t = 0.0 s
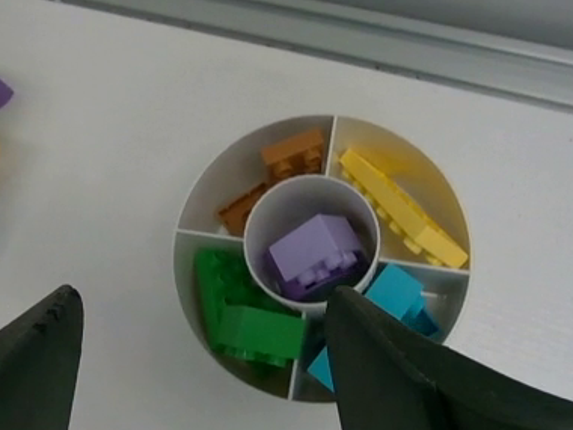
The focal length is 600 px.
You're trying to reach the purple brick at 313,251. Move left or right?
right
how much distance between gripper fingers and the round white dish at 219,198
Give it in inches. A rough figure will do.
7
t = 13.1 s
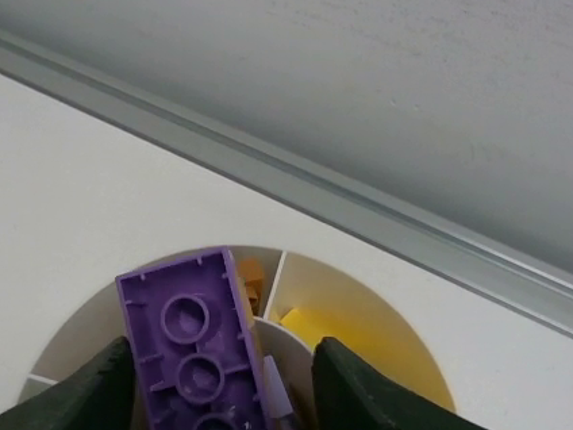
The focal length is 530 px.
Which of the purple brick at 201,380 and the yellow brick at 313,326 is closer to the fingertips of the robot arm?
purple brick
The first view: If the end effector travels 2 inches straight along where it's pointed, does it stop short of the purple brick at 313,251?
yes
